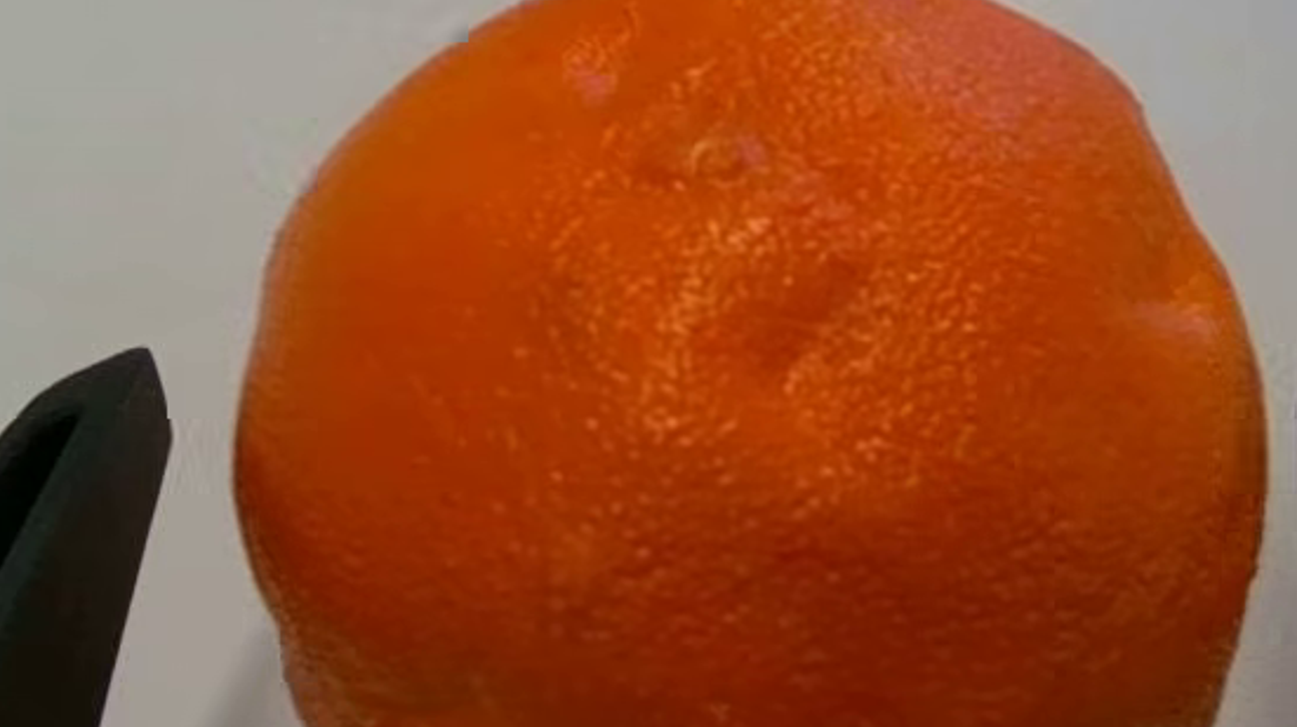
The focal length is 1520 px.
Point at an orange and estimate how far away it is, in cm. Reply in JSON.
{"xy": [749, 445], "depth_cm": 8.1}
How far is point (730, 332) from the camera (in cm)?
8.3
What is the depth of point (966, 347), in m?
0.083
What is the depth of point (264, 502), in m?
0.094
